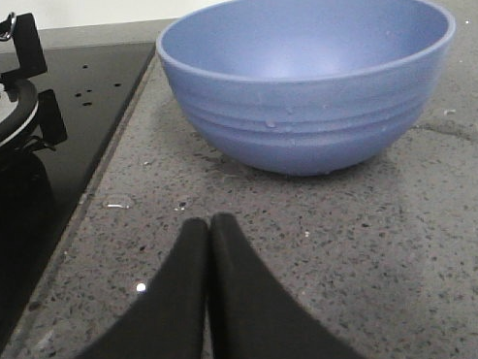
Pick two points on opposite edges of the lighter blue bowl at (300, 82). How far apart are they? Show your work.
Real span ≈ 12.1 cm
Edges: (175, 94), (440, 70)
Span in the image = √((440 - 175)² + (94 - 70)²) = 266 px
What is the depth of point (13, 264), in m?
0.212
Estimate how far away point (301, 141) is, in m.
0.206
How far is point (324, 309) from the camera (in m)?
0.179
